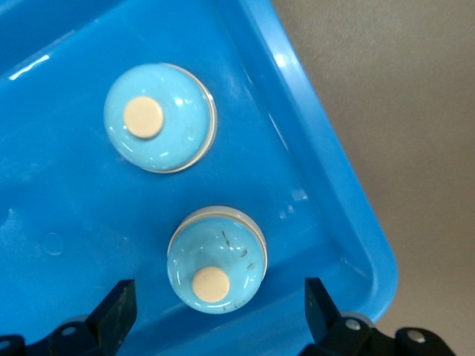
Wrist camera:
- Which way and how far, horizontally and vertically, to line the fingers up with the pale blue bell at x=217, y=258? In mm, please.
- Left by 1 millimetre / up by 17 millimetres
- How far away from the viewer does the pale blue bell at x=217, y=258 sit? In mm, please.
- ~157 millimetres
